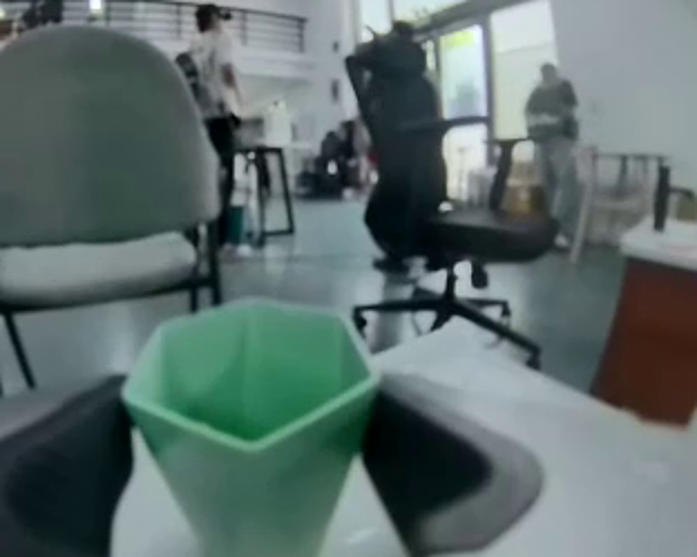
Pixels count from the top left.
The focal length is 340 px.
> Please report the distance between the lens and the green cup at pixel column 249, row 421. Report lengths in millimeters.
about 134 mm
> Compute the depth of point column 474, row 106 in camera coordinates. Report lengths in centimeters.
about 400.9 cm
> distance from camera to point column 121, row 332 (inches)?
about 49.3 in
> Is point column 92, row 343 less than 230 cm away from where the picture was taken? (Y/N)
Y
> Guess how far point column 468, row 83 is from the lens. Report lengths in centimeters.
about 397.6 cm
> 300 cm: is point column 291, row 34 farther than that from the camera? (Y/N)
Y
